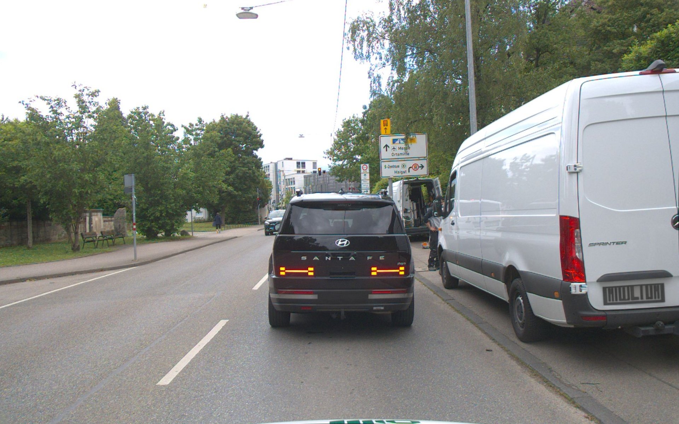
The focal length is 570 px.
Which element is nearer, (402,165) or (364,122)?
(402,165)

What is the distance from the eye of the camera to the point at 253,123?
63.2m

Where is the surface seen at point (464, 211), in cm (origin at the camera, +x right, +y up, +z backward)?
(192, -4, -921)

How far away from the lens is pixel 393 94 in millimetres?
26421

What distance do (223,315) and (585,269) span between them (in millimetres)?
5113

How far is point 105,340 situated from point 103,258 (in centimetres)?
1610

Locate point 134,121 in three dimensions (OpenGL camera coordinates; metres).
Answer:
(-11.83, 4.66, -32.16)

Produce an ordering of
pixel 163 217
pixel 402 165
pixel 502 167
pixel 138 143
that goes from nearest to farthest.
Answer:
pixel 502 167
pixel 402 165
pixel 138 143
pixel 163 217

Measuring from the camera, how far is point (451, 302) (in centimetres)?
940

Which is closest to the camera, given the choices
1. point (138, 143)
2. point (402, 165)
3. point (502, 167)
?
point (502, 167)

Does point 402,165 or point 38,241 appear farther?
point 38,241

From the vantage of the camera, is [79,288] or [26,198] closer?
[79,288]

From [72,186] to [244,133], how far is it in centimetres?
3770

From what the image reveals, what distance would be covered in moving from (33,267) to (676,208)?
724 inches

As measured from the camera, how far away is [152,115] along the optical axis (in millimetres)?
35880

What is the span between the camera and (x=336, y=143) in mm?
64350

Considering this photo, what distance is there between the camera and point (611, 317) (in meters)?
4.96

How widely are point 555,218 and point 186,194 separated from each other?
35.7m

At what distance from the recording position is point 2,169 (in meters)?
24.8

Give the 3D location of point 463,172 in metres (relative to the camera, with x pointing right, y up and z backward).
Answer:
(1.95, 0.56, -9.38)

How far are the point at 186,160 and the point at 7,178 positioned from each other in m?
10.5

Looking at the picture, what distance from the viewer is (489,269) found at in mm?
7773

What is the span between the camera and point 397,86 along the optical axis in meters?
26.7
